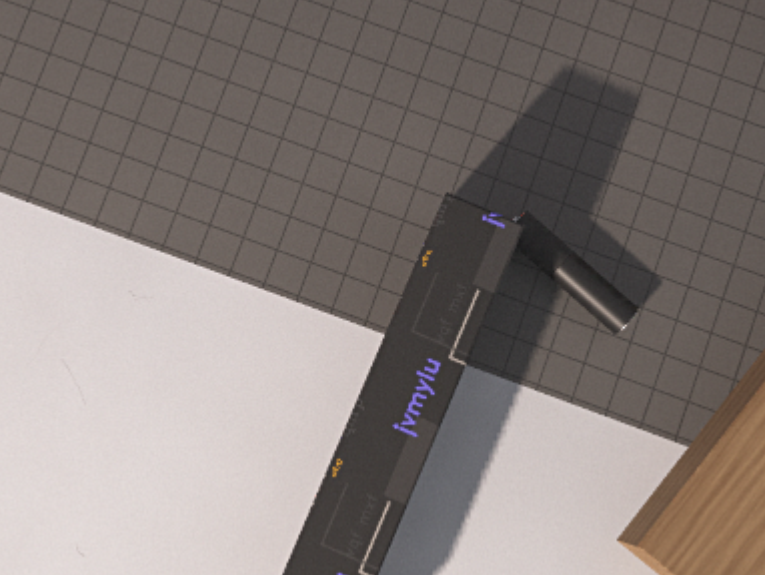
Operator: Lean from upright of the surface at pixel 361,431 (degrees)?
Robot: 90
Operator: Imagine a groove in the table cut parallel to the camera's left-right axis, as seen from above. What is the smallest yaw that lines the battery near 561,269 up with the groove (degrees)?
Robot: 42
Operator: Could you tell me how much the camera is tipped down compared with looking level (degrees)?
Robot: 83
